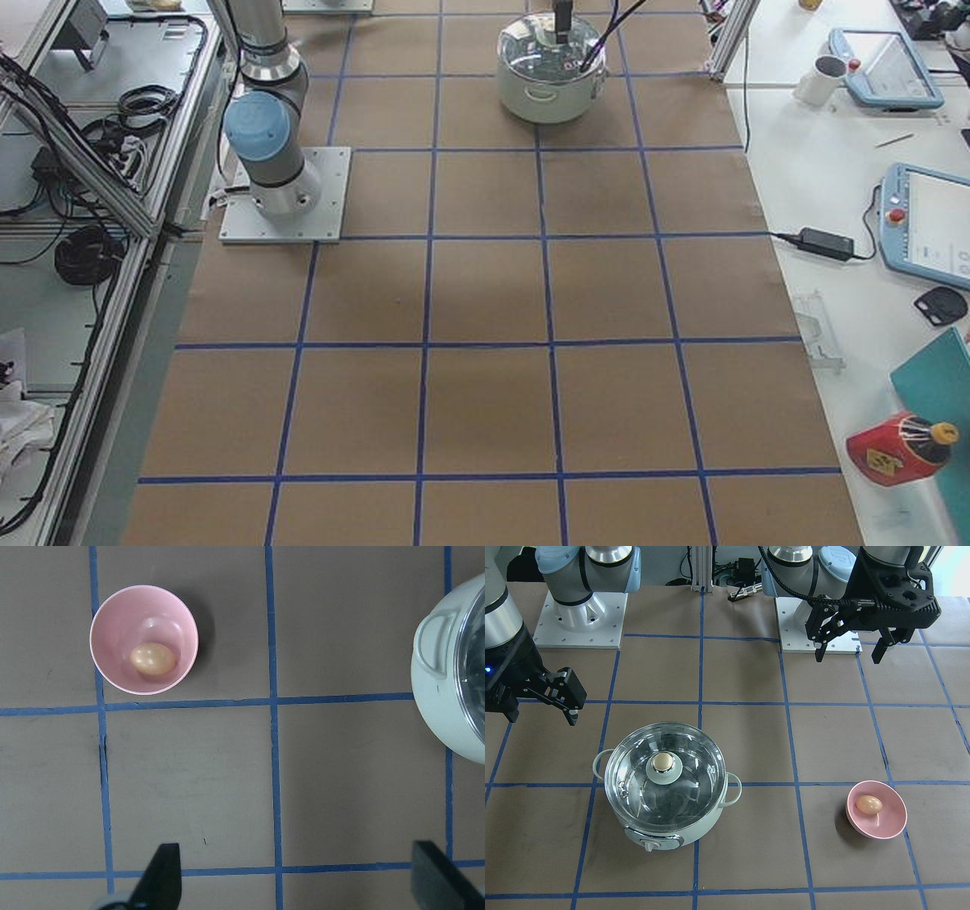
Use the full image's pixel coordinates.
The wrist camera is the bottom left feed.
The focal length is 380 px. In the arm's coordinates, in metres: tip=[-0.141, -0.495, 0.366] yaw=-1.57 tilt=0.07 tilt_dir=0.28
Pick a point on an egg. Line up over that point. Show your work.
Egg: at (153, 657)
Spot straight below the gripper: (278, 746)
Error right in the image ~ -0.160 m
Error up in the image ~ 0.120 m
Image right, in the arm's axes = (cos(yaw), sin(yaw)) = (cos(-1.57), sin(-1.57)) = (0.001, -1.000)
Image up, in the arm's axes = (-sin(yaw), cos(yaw)) = (1.000, 0.001)
Move = error right * image right + error up * image up = -0.160 * (0.001, -1.000) + 0.120 * (1.000, 0.001) = (0.120, 0.160) m
Target = tip + move = (-0.141, -0.495) + (0.120, 0.160) = (-0.021, -0.335) m
Distance to move = sqrt(0.120**2 + 0.160**2) = 0.200 m
Already lined up (within 0.02 m)? 0.200 >= 0.02, so no
